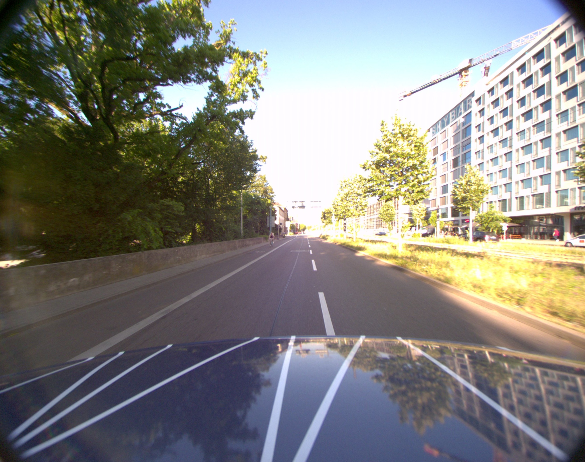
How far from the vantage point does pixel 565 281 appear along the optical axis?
5075mm

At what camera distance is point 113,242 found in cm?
721

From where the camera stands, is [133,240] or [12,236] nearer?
[12,236]

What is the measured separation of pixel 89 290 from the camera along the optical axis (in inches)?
212

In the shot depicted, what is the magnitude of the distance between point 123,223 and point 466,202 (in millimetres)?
26090

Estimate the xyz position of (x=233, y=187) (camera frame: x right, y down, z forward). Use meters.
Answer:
(-4.85, -3.69, 16.51)

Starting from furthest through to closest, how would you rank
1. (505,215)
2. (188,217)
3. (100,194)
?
(505,215) → (188,217) → (100,194)

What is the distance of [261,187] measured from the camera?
34.8 meters

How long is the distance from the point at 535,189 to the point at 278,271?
155 ft

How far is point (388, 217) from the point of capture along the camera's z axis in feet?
131

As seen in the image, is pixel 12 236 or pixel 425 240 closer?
pixel 12 236

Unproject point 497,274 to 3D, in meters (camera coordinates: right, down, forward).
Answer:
(5.37, 1.08, 5.41)

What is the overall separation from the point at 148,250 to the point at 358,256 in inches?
416

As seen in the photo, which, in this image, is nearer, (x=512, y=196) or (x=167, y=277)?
(x=167, y=277)

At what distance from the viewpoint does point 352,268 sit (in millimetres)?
8865

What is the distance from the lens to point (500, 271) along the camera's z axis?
6143 mm

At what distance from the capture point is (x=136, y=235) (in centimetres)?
733

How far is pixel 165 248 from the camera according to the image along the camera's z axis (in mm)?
9748

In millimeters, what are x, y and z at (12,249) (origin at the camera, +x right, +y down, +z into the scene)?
(-7135, 418, 5213)

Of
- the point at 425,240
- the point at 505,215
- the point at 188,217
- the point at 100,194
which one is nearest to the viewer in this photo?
the point at 100,194

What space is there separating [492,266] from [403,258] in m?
3.08

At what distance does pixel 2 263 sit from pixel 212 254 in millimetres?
7671

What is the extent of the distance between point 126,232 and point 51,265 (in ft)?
6.68
